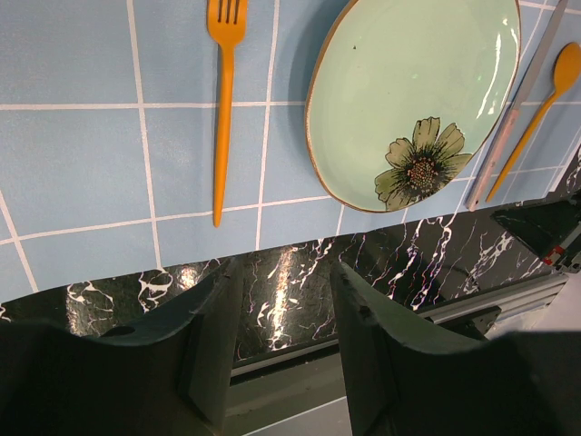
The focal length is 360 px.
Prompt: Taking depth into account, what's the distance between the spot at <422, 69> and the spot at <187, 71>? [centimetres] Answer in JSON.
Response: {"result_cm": 17.8}

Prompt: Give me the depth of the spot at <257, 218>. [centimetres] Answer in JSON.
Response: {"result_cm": 29.5}

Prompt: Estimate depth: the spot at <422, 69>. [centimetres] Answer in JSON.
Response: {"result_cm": 27.4}

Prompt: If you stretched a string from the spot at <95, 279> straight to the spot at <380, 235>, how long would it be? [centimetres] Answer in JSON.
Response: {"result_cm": 27.0}

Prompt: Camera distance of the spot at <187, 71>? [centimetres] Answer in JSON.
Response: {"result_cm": 21.1}

